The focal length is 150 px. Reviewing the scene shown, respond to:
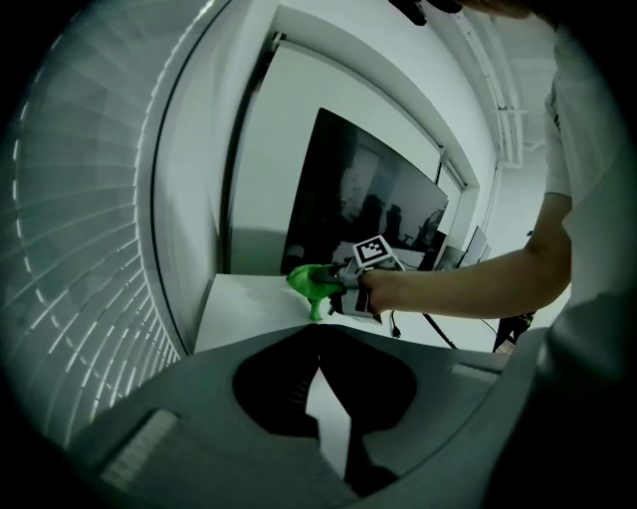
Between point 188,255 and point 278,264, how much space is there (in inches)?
17.66

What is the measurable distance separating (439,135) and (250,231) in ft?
4.593

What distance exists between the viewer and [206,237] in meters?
0.407

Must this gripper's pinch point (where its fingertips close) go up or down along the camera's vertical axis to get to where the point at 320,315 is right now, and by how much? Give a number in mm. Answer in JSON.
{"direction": "down", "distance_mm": 126}

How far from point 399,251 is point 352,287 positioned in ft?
1.125

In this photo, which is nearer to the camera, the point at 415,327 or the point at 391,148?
the point at 391,148

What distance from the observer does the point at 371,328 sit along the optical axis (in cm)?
38.8

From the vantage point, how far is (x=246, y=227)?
581 millimetres

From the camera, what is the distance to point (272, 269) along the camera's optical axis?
0.702m

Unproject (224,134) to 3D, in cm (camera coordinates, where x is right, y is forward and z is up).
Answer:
(-31.5, 38.0, 39.4)

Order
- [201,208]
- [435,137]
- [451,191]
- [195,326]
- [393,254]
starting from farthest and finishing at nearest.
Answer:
[451,191], [435,137], [201,208], [195,326], [393,254]

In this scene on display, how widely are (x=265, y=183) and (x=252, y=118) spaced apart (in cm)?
25.9

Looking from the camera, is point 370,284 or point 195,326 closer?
point 370,284

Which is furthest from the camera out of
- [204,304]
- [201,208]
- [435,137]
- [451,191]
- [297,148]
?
[451,191]

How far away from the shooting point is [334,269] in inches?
12.31

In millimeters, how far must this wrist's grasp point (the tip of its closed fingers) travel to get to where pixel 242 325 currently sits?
288

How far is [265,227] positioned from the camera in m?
0.614

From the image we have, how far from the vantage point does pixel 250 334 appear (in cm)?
28.7

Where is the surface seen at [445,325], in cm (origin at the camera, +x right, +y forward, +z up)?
(49.1, 44.3, -28.7)

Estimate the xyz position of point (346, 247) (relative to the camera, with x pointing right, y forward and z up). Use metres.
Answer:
(0.077, 0.398, 0.012)

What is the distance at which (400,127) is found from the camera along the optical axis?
66.4 cm

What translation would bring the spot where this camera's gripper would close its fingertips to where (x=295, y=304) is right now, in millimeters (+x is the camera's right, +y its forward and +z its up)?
(-75, 309, -101)

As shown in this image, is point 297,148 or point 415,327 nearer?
point 415,327

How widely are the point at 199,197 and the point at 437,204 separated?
0.780 meters

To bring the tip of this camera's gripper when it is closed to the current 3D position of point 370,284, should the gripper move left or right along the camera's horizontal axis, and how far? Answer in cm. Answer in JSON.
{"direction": "right", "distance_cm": 8.5}

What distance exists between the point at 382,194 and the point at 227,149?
60.9 centimetres

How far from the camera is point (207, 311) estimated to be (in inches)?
11.84
